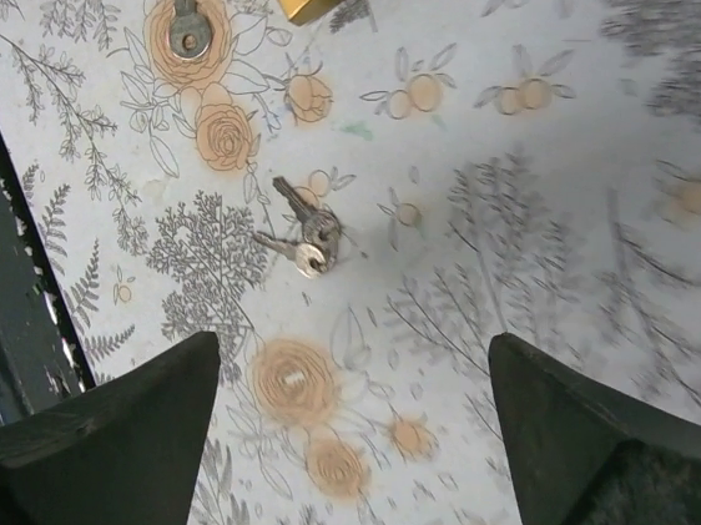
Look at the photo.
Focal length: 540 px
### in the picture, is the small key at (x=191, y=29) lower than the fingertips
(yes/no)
no

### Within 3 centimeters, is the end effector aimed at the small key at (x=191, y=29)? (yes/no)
no

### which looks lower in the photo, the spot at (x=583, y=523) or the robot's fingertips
the spot at (x=583, y=523)

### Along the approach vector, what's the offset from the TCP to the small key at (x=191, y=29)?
12.8 centimeters

